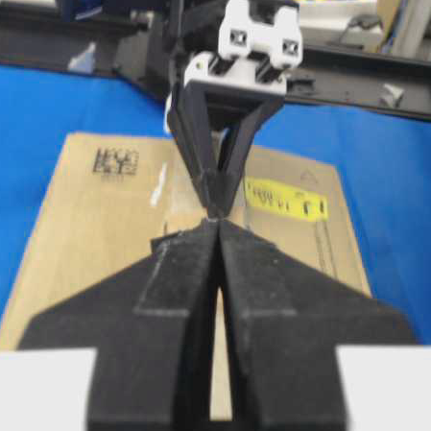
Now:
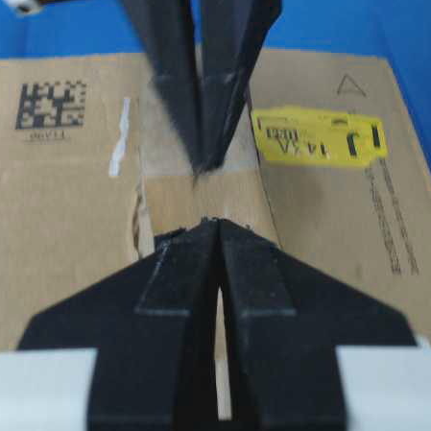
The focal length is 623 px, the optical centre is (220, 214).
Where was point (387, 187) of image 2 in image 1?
[325, 234]
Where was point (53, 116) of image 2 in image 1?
[116, 167]
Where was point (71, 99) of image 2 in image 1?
[129, 159]
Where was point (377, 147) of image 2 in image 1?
[322, 212]
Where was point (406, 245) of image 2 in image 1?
[332, 265]
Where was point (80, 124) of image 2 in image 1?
[133, 173]
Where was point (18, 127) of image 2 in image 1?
[94, 170]
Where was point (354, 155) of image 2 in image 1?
[306, 214]
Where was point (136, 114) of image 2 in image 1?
[170, 173]
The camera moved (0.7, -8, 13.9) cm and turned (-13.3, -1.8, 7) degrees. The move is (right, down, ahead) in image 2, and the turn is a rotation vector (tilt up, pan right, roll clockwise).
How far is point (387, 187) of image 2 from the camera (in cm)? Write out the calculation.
In image 1: (325, 234)
Lens distortion: small
Without the rotation = (325, 234) rotated by (13.3, 1.8, -7) degrees = (341, 73)
Shift in y = 73 - 187 = -114 px
Pixels from centre = 73 - 214 = -141 px
Depth = (focal length * move down - pixels from centre * move ahead) / shift = (623 * (-8) - (-141) * 13.9) / (-114) = (-4984 - (-1959.9)) / (-114) = -3024.1 / (-114) = 26.5 cm
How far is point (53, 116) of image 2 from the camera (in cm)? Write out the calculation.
In image 1: (116, 167)
Lens distortion: small
Without the rotation = (116, 167) rotated by (13.3, 1.8, -7) degrees = (118, 30)
Shift in y = 30 - 116 = -86 px
Pixels from centre = 30 - 214 = -184 px
Depth = (focal length * move down - pixels from centre * move ahead) / shift = (623 * (-8) - (-184) * 13.9) / (-86) = (-4984 - (-2557.6)) / (-86) = -2426.4 / (-86) = 28.2 cm
